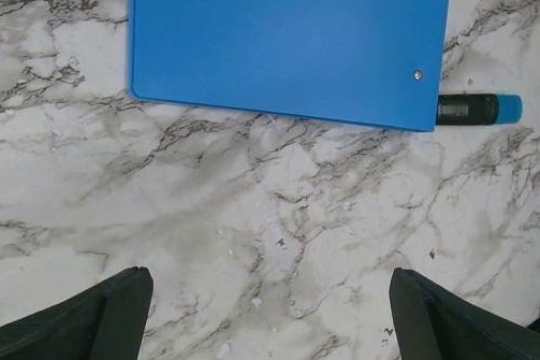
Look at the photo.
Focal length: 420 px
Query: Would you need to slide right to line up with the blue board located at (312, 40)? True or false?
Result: True.
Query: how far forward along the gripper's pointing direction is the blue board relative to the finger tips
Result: 19.7 cm.
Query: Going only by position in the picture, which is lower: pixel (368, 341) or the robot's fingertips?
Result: Pixel (368, 341).
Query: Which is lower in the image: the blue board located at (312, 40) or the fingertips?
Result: The fingertips.
